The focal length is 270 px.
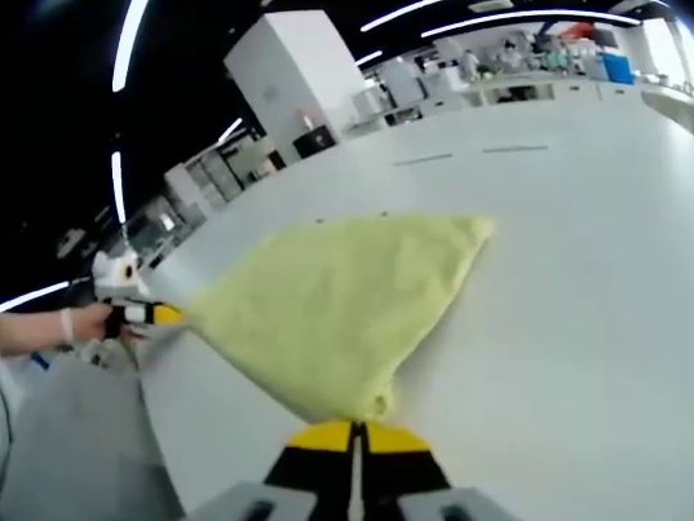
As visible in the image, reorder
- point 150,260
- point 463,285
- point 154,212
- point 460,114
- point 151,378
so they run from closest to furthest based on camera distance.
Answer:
point 463,285 < point 151,378 < point 460,114 < point 150,260 < point 154,212

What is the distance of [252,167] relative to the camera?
5750 mm

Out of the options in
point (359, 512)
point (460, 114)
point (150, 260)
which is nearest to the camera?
point (359, 512)

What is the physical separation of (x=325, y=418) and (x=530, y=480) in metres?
0.112

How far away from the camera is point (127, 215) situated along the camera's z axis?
446.0 centimetres

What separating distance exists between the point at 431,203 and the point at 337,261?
0.435 ft

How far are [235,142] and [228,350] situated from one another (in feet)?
21.500

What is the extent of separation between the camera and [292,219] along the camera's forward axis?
0.521 m

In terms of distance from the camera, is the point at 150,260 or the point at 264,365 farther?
the point at 150,260

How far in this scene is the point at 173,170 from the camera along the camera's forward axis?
502.7cm

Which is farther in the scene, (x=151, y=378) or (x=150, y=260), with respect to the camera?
(x=150, y=260)

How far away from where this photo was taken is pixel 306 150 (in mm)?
2704

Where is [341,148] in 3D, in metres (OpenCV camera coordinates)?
(-0.025, -0.508, 1.147)

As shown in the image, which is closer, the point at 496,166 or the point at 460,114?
the point at 496,166

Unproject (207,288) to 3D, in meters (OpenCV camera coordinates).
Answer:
(-0.245, 0.044, 0.430)

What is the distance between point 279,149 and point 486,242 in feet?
11.254

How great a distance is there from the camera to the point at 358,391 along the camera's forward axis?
0.428 feet

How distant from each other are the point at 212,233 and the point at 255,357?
93.3cm

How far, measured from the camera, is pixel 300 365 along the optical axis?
0.572 feet

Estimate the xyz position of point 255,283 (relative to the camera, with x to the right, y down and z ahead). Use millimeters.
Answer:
(-119, 28, 336)

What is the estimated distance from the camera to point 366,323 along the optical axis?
17.6 centimetres

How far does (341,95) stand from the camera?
8.905 ft

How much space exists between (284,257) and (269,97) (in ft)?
10.400
